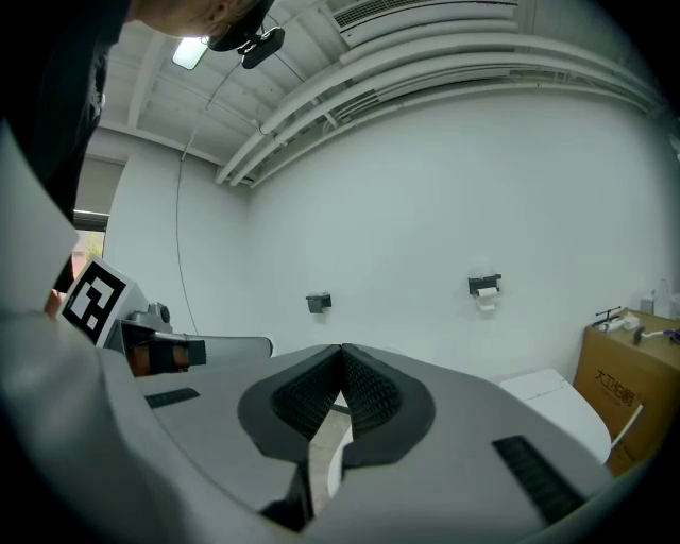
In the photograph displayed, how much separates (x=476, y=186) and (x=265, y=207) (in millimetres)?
1983

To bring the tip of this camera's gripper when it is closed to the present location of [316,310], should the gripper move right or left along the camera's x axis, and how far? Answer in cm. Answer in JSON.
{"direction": "left", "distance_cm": 19.0}

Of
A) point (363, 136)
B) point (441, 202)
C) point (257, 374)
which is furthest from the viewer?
point (363, 136)

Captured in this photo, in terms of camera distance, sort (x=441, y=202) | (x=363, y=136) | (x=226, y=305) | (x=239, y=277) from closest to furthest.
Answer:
(x=441, y=202) < (x=363, y=136) < (x=226, y=305) < (x=239, y=277)

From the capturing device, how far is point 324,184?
1.304 m

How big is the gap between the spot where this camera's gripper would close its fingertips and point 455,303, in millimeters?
996

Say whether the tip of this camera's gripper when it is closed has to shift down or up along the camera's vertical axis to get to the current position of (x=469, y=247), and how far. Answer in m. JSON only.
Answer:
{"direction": "up", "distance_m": 0.167}

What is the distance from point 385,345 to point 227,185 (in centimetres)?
245.1

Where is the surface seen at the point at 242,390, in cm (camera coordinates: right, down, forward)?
(-4.1, 5.1, 5.1)

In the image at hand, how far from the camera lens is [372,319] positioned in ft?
3.524

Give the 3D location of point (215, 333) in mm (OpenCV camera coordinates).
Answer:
(-1332, 698, 1366)

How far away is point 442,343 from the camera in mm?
842

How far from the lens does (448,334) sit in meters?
0.828

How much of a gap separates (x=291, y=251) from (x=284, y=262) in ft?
0.491

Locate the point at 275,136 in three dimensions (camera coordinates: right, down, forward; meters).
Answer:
(-0.604, -1.190, 1.172)

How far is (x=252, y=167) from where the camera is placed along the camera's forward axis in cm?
144.6

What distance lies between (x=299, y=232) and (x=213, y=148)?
5.016 ft

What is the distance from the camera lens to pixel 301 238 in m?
1.409

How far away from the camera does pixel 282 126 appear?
118.1cm

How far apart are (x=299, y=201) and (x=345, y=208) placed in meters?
0.536

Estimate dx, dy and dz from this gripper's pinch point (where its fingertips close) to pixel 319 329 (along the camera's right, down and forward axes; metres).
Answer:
(-0.184, 0.479, 1.189)

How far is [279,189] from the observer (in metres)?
1.605

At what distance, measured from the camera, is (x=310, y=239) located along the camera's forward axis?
1356 mm

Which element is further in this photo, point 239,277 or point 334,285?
point 239,277

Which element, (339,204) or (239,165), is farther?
(239,165)

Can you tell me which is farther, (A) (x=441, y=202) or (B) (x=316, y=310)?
(B) (x=316, y=310)

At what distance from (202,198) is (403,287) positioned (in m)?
2.213
